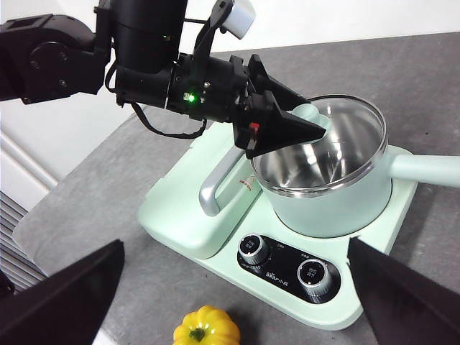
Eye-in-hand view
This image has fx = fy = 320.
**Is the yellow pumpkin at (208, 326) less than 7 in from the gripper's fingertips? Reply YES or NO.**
NO

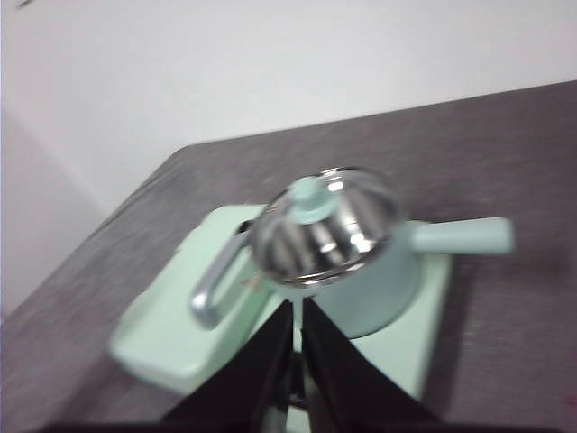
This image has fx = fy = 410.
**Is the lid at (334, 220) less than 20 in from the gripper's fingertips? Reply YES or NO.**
YES

